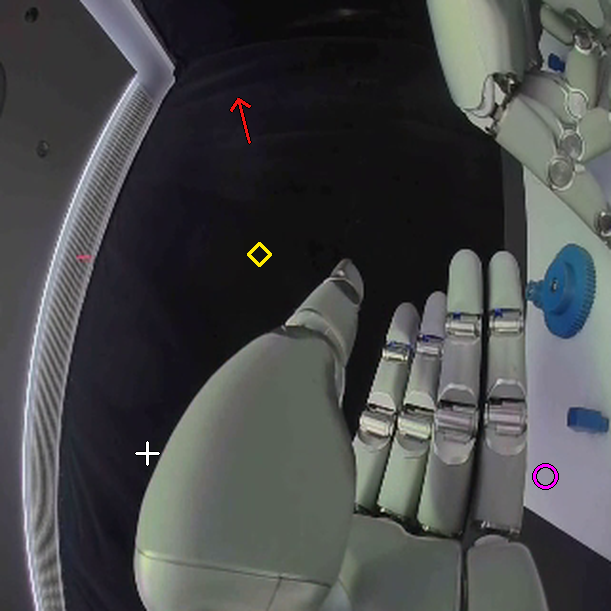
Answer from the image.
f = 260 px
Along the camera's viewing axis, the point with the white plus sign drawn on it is 63.3 cm out.
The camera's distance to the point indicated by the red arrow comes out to 93.1 cm.
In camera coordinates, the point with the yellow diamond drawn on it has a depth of 68.5 cm.
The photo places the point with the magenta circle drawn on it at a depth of 12.6 cm.
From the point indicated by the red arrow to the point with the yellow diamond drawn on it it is 62.8 cm.
